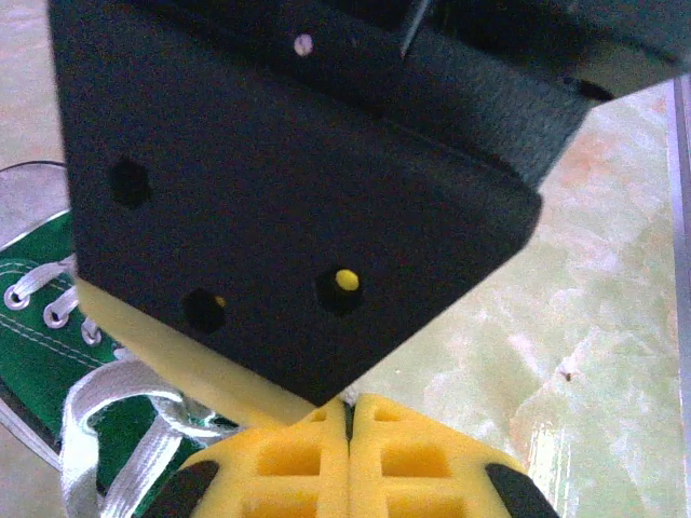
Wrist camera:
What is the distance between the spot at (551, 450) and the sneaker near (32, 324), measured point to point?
20.9 cm.

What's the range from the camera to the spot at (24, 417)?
13.9 cm.

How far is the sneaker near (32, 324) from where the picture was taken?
15.3 cm.

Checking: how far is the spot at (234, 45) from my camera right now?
4.6 cm.

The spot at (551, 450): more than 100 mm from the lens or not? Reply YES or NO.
YES.

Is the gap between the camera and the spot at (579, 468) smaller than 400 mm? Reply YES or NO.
YES.

